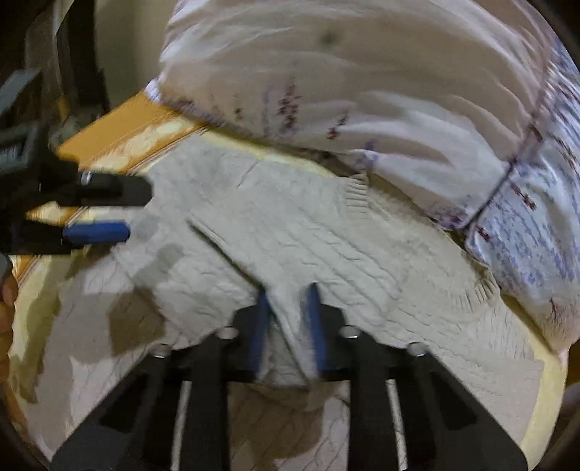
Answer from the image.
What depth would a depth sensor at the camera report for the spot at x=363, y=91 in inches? 6.2 inches.
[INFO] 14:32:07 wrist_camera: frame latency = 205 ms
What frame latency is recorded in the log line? The recorded frame latency is 205 ms.
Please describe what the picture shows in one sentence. The picture shows dark gripper parts in front of rumpled beige-grey fabric, with pale, purple-patterned cushioning behind it.
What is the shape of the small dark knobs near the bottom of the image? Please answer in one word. Round
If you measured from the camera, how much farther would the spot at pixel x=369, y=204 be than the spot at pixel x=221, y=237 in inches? 1.7 inches.
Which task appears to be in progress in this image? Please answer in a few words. Handling or folding fabric
